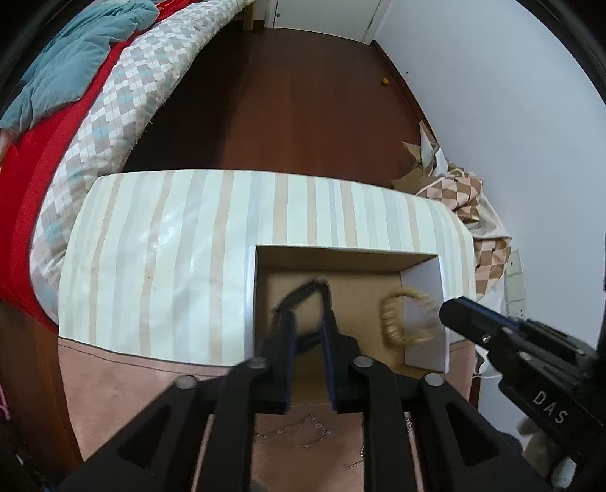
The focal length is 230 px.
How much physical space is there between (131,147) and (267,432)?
0.47m

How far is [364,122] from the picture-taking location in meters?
0.97

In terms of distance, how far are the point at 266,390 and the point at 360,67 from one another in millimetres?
1785

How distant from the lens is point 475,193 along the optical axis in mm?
548

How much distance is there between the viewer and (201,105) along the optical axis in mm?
811

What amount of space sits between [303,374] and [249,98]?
1.10 metres

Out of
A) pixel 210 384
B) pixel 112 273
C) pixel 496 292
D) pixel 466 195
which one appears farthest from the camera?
pixel 496 292

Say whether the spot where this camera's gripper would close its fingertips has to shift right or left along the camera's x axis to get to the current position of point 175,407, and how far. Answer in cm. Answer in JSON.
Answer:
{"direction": "left", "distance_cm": 3.9}

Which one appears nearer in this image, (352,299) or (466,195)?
(352,299)

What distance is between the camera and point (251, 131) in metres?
0.82

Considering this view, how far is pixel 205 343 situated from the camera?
0.20 metres

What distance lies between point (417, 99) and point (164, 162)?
1.37 metres

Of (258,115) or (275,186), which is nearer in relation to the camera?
(275,186)

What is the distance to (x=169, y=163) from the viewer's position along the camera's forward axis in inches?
27.81

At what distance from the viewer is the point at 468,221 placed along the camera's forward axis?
0.58 m

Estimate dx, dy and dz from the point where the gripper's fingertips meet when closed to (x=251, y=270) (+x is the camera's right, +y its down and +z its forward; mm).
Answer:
(-38, -25, 32)

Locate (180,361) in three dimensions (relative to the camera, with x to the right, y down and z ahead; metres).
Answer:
(-0.125, 0.106, 0.191)

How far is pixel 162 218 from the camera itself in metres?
0.23

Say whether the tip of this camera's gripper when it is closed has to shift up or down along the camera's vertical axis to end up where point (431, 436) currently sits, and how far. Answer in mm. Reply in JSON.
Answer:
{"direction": "down", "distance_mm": 17}

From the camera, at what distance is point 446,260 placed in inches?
11.14

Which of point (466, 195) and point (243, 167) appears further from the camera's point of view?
point (243, 167)

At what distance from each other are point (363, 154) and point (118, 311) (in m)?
0.98

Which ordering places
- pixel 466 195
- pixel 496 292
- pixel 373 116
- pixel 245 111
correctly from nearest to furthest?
pixel 466 195
pixel 496 292
pixel 245 111
pixel 373 116

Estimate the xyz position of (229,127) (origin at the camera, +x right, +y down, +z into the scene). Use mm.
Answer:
(-306, -523, 803)

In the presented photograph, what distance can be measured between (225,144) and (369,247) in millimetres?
760

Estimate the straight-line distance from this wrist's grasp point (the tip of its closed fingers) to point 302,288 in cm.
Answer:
9.9

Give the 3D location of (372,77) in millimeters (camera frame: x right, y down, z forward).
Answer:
(443, -1181, 1146)
